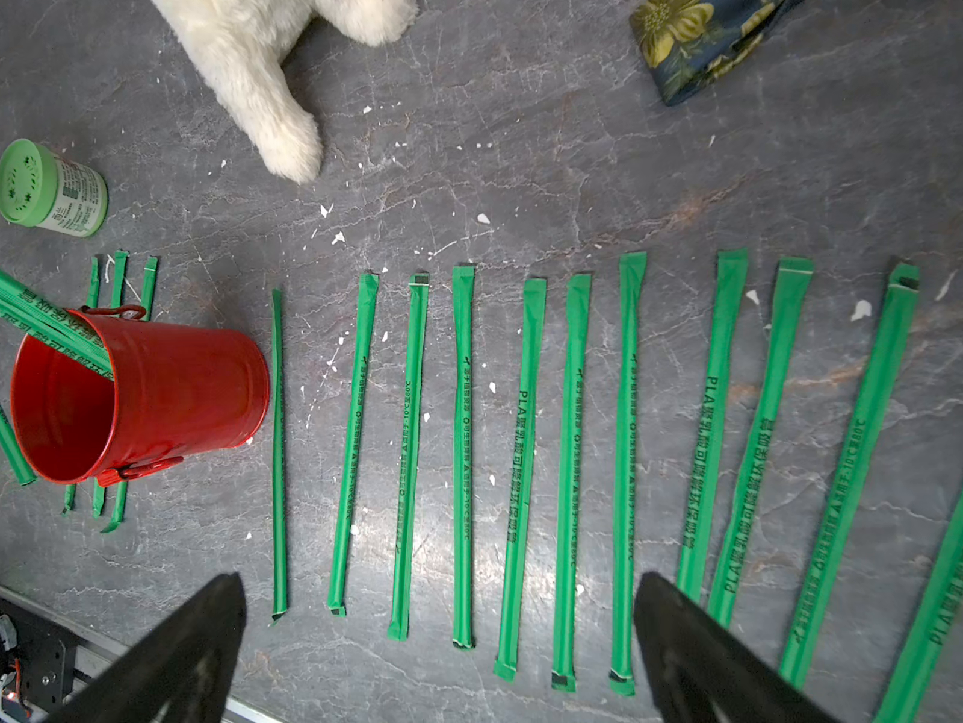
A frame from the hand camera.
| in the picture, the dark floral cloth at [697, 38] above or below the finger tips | above |
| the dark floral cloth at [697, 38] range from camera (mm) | 215 |
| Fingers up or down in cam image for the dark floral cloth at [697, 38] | up |
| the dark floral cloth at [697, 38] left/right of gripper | right |
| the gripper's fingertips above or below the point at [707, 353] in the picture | below |
